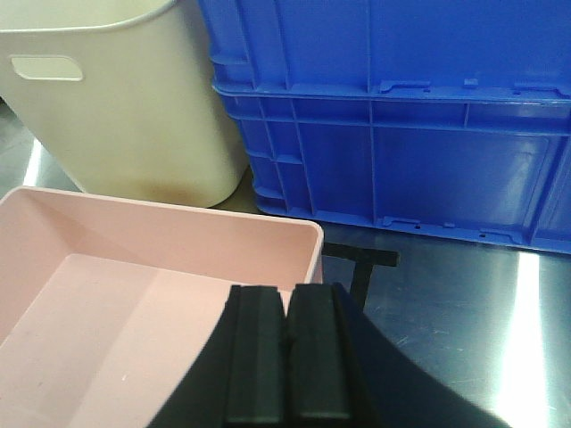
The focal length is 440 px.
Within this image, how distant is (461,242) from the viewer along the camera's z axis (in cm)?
43.4

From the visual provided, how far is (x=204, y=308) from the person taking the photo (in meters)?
0.415

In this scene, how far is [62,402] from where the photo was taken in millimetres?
377

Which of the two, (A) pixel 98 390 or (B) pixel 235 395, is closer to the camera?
(B) pixel 235 395

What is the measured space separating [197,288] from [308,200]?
0.144m

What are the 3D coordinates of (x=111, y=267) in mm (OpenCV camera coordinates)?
(-186, 74, 471)

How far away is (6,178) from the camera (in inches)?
24.57

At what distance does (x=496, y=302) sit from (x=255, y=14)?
1.017ft

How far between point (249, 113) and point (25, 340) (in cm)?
30.6

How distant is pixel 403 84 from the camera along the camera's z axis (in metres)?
0.331

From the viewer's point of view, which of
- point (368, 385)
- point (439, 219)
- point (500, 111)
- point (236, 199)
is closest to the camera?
point (368, 385)

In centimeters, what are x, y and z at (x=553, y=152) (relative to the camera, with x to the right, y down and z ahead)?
(20.3, -3.5, 34.0)

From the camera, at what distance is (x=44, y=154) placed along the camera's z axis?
0.653 metres

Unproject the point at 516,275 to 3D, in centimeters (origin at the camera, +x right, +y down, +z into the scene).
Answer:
(20.6, 7.0, 40.2)

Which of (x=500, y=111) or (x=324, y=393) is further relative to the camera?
(x=500, y=111)

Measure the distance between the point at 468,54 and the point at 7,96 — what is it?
0.424 m

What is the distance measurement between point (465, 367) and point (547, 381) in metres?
0.058

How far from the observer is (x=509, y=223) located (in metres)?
0.409

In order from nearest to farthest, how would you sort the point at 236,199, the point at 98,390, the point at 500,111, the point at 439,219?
the point at 500,111
the point at 98,390
the point at 439,219
the point at 236,199

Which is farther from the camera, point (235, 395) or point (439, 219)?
point (439, 219)

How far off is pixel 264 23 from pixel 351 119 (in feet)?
0.337

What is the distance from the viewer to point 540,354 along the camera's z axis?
353mm

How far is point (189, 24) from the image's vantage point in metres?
0.373
